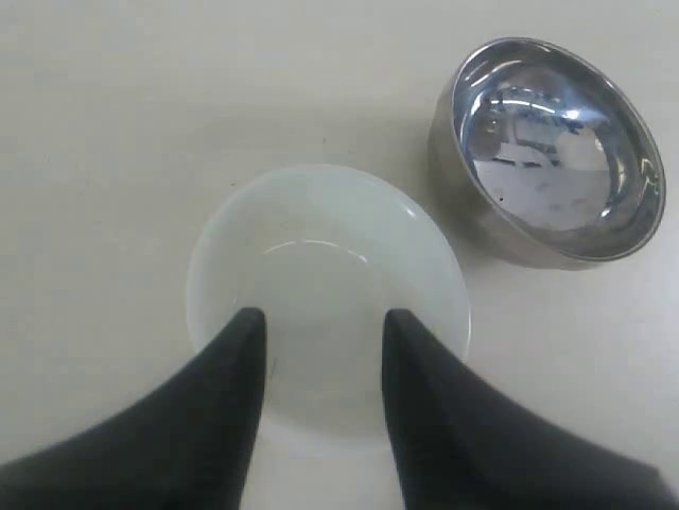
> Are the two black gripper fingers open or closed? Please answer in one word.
Open
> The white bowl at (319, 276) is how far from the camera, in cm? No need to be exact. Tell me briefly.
Roughly 28 cm from the viewpoint.
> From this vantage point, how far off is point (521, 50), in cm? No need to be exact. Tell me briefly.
32 cm from the camera.
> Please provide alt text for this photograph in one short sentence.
Two black gripper fingers are positioned over a round white dish, with a shiny metal bowl nearby on a pale surface.
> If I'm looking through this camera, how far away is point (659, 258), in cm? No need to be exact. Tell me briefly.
Estimated at 36 cm.
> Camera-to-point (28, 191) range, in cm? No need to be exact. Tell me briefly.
Its depth is about 26 cm.
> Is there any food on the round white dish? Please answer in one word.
No
